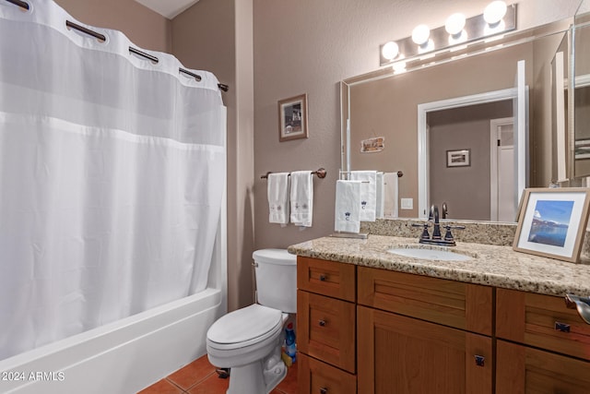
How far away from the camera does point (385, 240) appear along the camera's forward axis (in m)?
1.43

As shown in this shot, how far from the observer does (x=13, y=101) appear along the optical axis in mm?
1138

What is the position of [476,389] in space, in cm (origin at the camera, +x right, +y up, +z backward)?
(56, -59, -83)

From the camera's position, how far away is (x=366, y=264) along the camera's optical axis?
1.02 metres

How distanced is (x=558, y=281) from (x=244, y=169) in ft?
5.89

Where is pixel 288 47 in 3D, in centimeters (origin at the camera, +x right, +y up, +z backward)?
(-5, 107, -193)

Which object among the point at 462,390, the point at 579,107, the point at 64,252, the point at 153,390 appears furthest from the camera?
the point at 153,390

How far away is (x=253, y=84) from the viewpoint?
2133mm

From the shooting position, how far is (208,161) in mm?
1878

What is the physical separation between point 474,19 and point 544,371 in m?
1.45

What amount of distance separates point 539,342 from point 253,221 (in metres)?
1.74

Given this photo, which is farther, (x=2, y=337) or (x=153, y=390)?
(x=153, y=390)

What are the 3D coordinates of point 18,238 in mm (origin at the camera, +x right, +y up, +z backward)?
(-1202, -181, -1169)

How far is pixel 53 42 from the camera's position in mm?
1211

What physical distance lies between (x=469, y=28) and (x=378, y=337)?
1.48 m

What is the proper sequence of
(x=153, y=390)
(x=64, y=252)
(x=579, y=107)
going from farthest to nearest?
(x=153, y=390) → (x=64, y=252) → (x=579, y=107)

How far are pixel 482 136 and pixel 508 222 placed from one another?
420 mm

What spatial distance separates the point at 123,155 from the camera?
1479 mm

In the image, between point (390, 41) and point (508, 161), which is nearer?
point (508, 161)

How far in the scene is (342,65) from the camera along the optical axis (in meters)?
1.68

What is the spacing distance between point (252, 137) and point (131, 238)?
1.11 meters

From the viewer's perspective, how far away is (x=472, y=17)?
1.30 meters

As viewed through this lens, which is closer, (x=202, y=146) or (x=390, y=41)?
(x=390, y=41)
